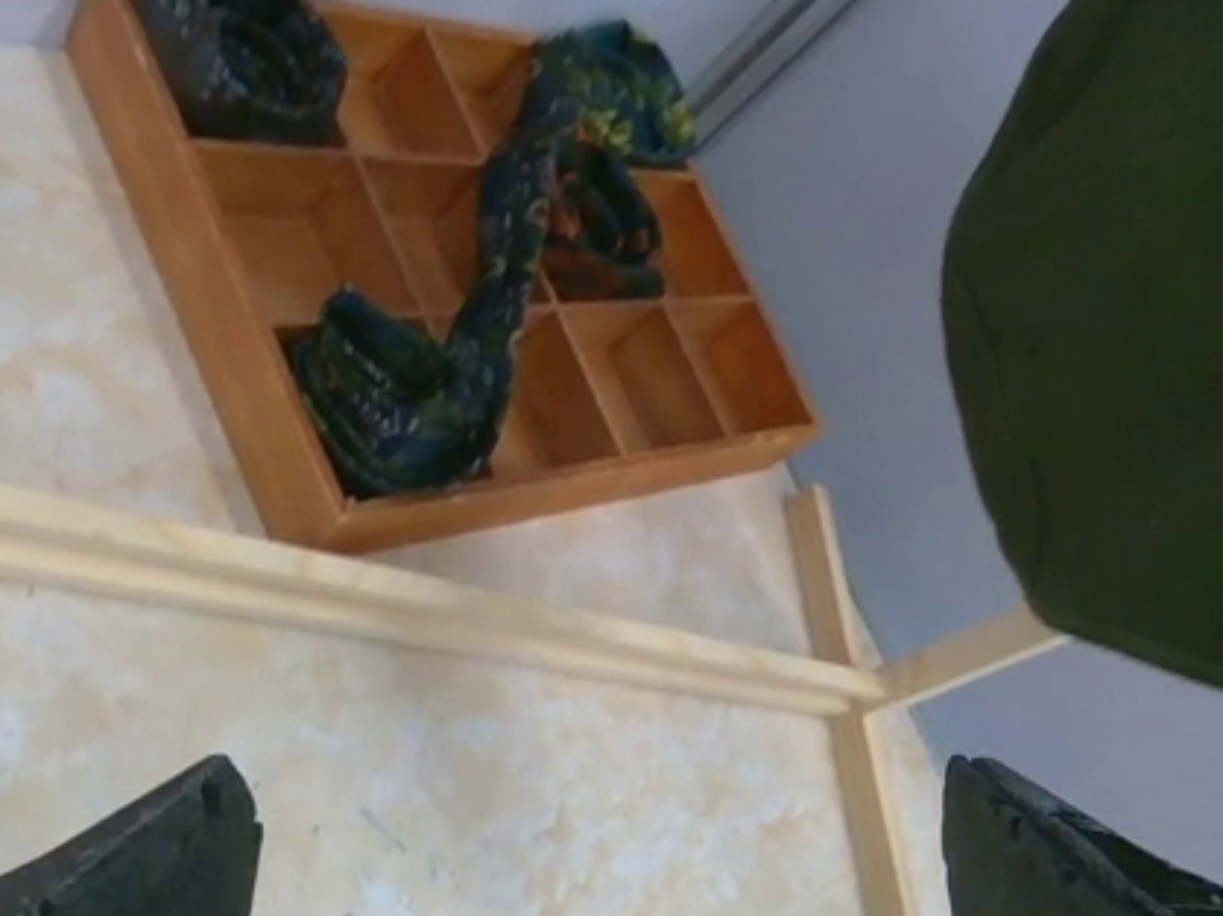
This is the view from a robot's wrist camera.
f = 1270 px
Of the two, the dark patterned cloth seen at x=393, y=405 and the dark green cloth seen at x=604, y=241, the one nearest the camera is the dark patterned cloth.
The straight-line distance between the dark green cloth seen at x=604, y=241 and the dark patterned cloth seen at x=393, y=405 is 21 centimetres.
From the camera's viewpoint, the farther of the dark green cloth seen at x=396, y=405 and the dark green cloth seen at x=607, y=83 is the dark green cloth seen at x=607, y=83.
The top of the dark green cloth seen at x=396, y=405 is 8 centimetres above the floor.
